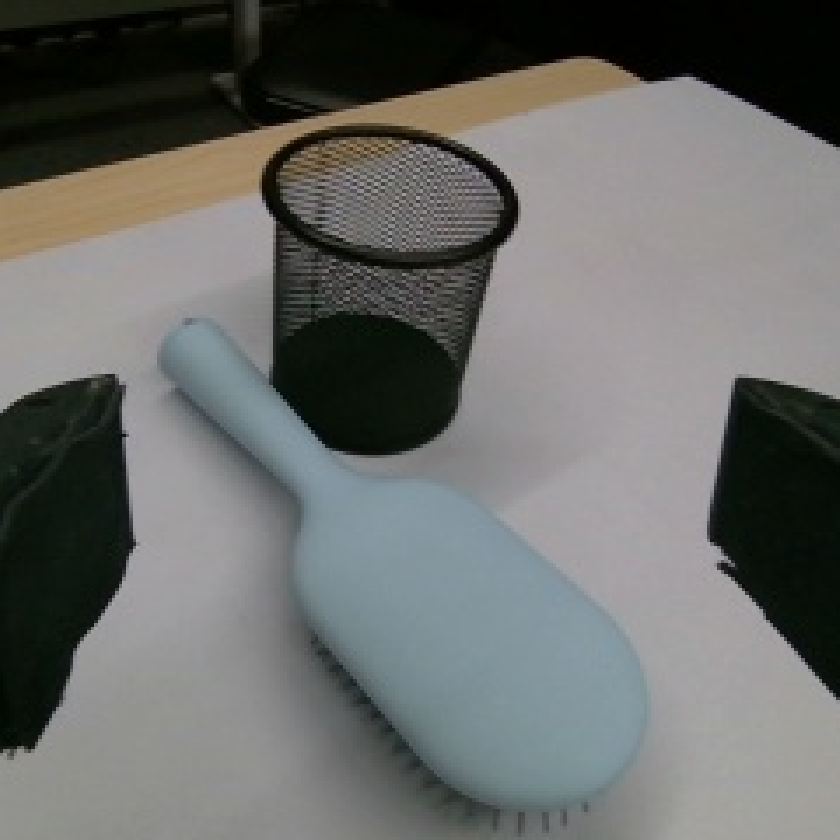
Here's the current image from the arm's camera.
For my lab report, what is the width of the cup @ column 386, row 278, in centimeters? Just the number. 7.5
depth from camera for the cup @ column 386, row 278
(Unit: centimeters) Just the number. 24.6
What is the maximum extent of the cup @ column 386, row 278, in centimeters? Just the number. 12.8
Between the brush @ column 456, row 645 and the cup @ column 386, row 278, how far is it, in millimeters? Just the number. 115
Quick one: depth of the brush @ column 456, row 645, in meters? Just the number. 0.212
